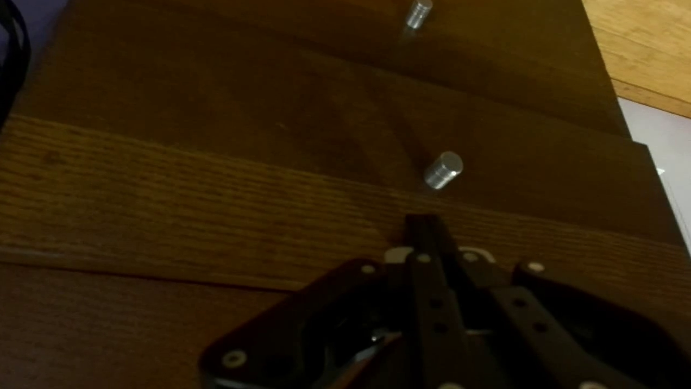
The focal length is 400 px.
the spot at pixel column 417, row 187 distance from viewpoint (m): 0.213
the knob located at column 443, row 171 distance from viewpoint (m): 0.202
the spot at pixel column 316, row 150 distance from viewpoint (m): 0.206
